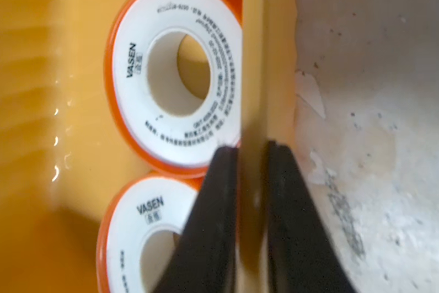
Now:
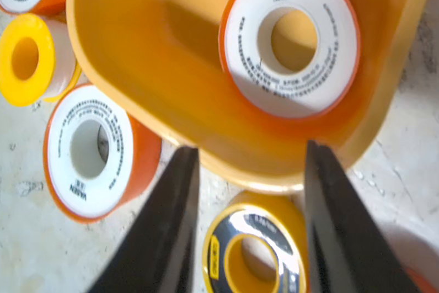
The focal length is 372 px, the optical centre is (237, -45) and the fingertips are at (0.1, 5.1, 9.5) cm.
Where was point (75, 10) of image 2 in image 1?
out of view
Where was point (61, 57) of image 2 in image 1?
out of view
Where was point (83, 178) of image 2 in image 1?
out of view
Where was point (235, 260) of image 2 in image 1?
out of view
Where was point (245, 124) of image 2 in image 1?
out of view
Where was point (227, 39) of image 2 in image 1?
[111, 282]
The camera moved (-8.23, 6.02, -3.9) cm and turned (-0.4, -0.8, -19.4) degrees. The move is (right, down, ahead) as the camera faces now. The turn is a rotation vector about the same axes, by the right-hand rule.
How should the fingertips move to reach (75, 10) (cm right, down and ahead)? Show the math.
Match in image 1: out of view, so can't triangulate
Estimated depth ≈ 18.7 cm
Right of the camera ≈ -8.2 cm
Down from the camera ≈ 2.6 cm
Offset = (right, down, depth) - fingertips = (-8.2, 2.6, 18.7) - (0.1, 5.1, 9.5) = (-8.3, -2.5, 9.2) cm
Would closing now pinch that exact spot? no
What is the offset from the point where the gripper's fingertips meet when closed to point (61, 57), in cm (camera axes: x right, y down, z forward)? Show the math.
Match in image 1: out of view, so can't triangulate
Estimated depth ≈ 24.7 cm
Right of the camera ≈ -11.8 cm
Down from the camera ≈ 6.3 cm
Offset = (right, down, depth) - fingertips = (-11.8, 6.3, 24.7) - (0.1, 5.1, 9.5) = (-11.9, 1.2, 15.2) cm
Would closing now pinch that exact spot? no
